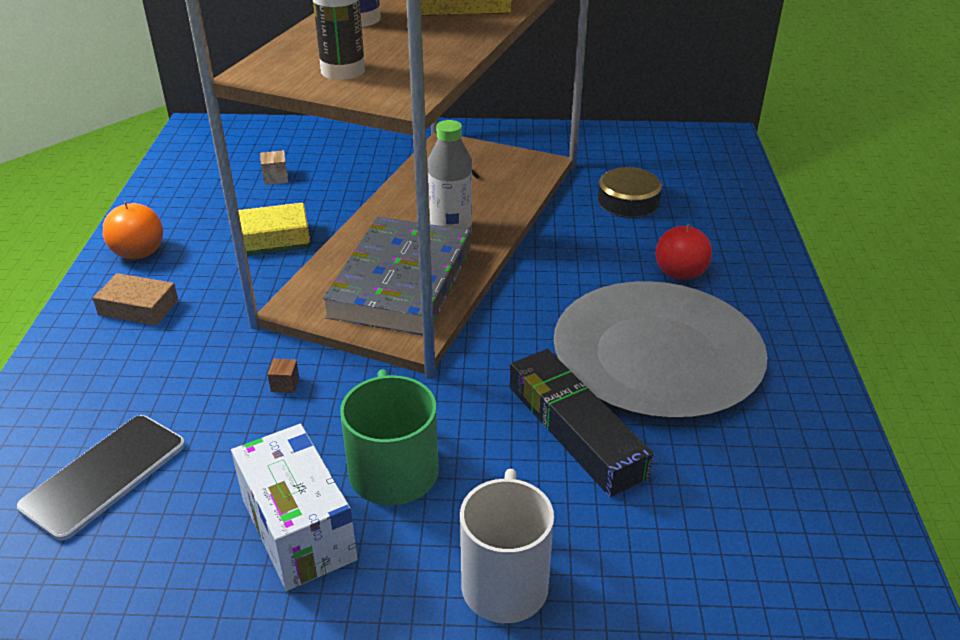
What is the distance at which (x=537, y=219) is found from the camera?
125.1cm

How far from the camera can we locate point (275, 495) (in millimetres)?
780

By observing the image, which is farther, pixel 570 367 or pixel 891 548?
pixel 570 367

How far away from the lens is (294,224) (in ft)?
3.863

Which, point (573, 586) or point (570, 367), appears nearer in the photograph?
point (573, 586)

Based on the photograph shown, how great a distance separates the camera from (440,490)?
87.6cm

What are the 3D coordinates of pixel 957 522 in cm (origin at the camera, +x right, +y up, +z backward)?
(95.9, -40.7, -186.0)

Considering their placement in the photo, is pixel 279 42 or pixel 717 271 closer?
pixel 279 42

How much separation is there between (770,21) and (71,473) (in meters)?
1.128

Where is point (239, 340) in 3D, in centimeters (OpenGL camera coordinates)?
(-27.3, -2.3, -105.0)

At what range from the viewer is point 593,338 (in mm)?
1043

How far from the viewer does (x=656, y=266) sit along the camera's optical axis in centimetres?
116.5

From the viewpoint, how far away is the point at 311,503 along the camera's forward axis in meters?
0.773

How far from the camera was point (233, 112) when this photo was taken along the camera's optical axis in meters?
1.506

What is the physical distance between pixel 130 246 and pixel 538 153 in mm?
586

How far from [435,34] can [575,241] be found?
34.9 cm

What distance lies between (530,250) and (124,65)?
8.176ft
